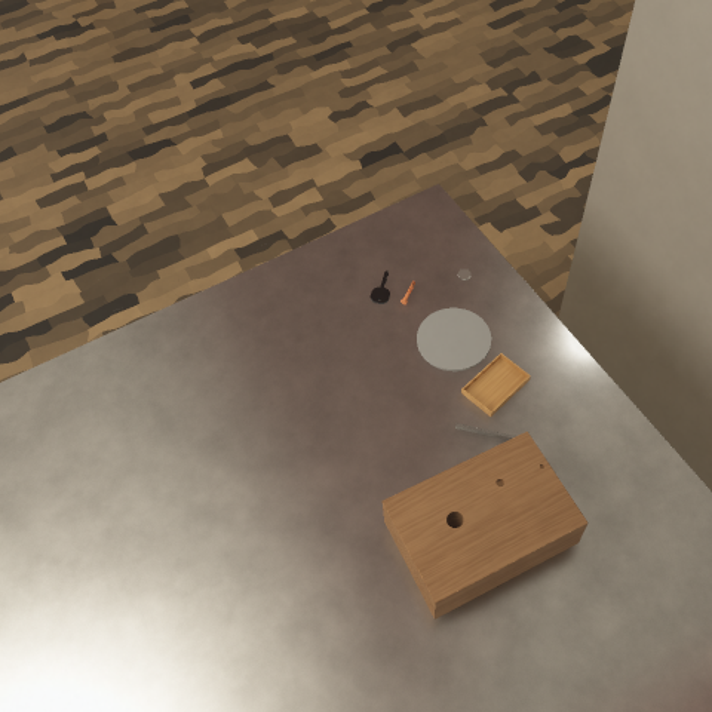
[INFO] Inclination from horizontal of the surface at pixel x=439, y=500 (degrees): 0 deg
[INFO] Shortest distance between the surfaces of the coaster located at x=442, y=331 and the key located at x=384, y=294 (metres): 0.058 m
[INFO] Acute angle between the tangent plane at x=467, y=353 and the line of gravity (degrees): 90 deg
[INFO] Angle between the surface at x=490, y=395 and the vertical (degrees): 89 deg
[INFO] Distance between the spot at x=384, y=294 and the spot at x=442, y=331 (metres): 0.097 m
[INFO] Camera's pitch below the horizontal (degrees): 57 deg
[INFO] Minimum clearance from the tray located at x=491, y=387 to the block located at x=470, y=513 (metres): 0.060 m
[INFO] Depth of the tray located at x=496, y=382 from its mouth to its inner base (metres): 0.008 m
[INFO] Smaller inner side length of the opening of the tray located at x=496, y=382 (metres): 0.045 m
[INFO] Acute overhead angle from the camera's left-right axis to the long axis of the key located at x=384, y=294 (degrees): 76 deg
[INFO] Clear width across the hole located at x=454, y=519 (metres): 0.018 m
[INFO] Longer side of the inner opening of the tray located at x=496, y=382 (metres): 0.069 m
